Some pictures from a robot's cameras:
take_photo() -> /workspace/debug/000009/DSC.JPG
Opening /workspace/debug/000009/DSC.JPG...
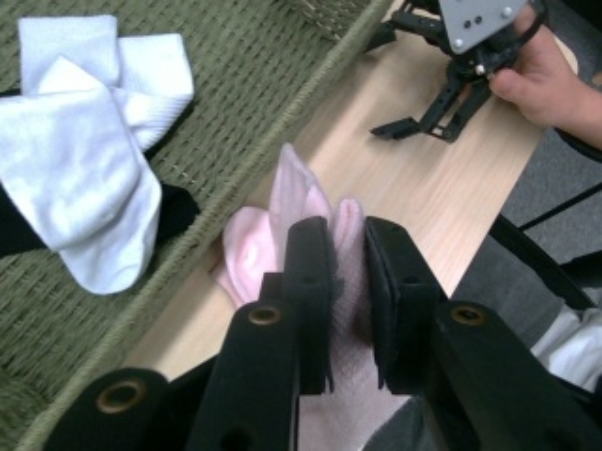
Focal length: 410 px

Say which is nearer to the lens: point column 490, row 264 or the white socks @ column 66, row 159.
the white socks @ column 66, row 159
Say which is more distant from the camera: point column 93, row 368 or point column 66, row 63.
point column 66, row 63
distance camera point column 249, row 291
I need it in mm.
327 mm
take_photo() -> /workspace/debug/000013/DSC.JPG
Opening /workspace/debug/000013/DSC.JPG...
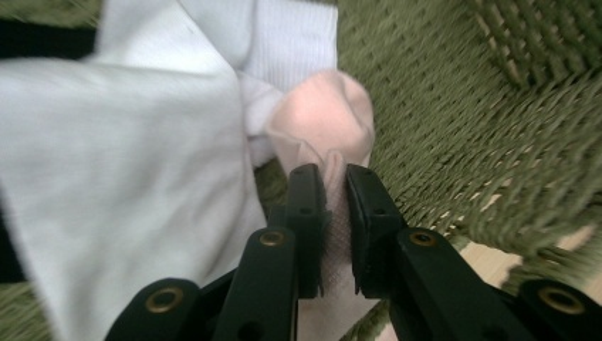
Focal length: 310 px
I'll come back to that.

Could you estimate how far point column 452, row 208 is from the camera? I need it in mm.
158 mm
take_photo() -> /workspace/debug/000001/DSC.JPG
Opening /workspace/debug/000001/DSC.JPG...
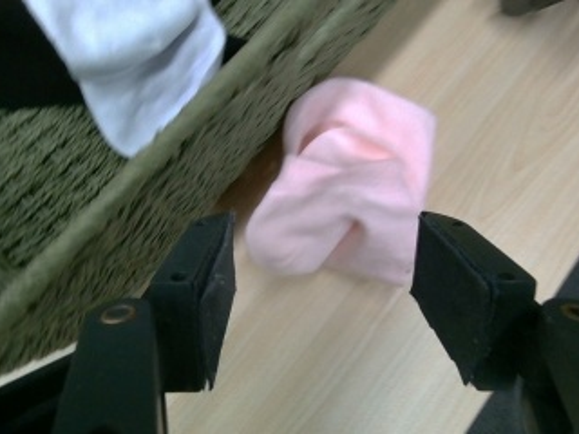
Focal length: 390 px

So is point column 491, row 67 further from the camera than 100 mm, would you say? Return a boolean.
true
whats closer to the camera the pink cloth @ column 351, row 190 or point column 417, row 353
the pink cloth @ column 351, row 190
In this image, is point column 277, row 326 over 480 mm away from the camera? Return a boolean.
false
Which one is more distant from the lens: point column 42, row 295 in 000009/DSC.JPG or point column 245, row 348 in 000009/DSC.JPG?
point column 42, row 295 in 000009/DSC.JPG
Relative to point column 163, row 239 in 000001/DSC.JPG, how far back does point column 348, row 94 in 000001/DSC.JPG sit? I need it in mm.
42 mm
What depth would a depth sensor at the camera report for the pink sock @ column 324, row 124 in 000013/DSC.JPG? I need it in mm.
139 mm
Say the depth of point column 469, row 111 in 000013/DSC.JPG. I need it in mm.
220 mm
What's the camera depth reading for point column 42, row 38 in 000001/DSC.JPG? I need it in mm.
185 mm
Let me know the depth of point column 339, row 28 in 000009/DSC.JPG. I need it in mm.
358 mm
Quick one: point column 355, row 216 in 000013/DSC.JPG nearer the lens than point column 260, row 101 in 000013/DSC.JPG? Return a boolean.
true
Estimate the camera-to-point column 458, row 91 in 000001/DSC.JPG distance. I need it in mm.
263 mm
